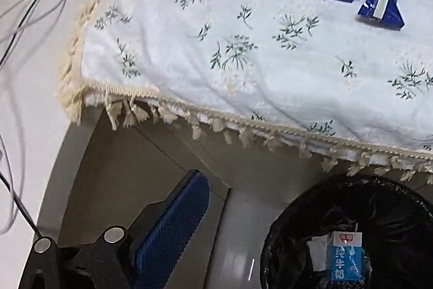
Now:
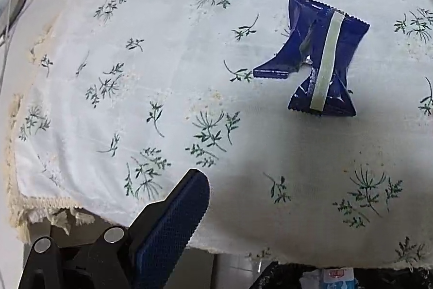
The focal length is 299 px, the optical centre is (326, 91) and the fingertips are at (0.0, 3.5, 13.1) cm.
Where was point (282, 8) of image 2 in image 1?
out of view
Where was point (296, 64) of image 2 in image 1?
out of view
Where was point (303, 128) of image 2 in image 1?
[365, 32]
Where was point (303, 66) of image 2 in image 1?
out of view
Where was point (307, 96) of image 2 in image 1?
[371, 7]
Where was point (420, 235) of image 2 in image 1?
out of view
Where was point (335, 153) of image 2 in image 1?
[388, 51]
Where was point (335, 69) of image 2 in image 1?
out of view
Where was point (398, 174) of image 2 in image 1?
out of view
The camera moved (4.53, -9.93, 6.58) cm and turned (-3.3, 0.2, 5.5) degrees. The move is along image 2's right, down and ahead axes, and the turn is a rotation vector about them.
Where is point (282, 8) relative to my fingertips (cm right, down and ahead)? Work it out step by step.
In image 1: out of view, so can't triangulate
Estimated depth ≈ 25.5 cm
Right of the camera ≈ -3.9 cm
Down from the camera ≈ -7.3 cm
Offset = (right, down, depth) - fingertips = (-3.9, -7.3, 25.5) - (0.0, 3.5, 13.1) = (-3.9, -10.8, 12.4) cm
Between the fingers? no
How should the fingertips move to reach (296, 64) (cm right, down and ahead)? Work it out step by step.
In image 1: out of view, so can't triangulate
Estimated depth ≈ 21.6 cm
Right of the camera = (x - centre x) · depth / focal length = (296 - 326) · 21.6 / 299 = -2.2 cm
Down from the camera = (y - centre y) · depth / focal length = (64 - 91) · 21.6 / 299 = -2.0 cm
Offset = (right, down, depth) - fingertips = (-2.2, -2.0, 21.6) - (0.0, 3.5, 13.1) = (-2.2, -5.5, 8.5) cm
Between the fingers? no
